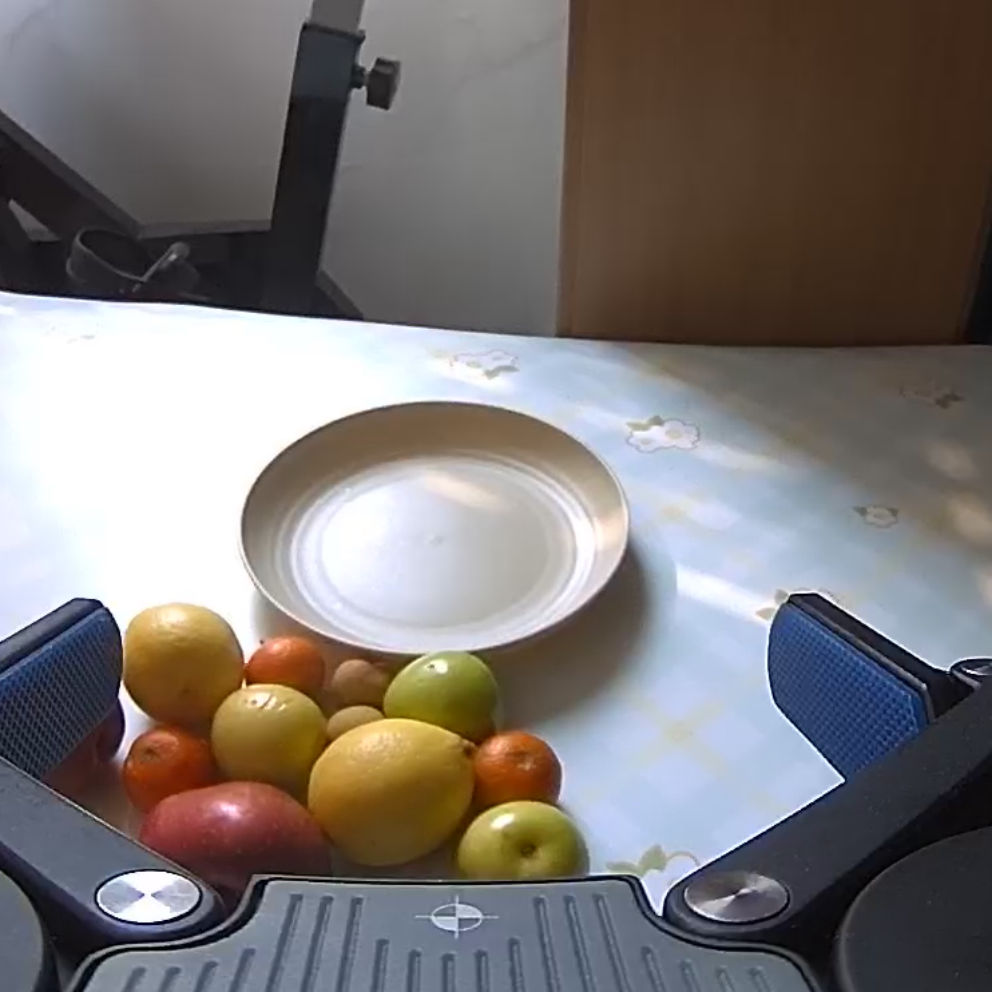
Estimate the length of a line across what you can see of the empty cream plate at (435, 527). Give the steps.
True size ≈ 19.8 cm
Edges: (239, 542), (629, 513)
Size in pixels = √((629 − 239)² + (542 − 513)²) = 391 px
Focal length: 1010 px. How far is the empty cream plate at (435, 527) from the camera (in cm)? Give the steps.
Depth = focal length × true size / size in pixels = 1010 × 19.8 / 391 = 51.1 cm
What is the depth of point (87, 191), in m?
1.085
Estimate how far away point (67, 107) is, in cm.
132.1
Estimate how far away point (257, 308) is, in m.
1.103
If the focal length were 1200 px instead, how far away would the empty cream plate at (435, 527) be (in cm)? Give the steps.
Depth = focal length × true size / size in pixels = 1200 × 19.8 / 391 = 60.8 cm
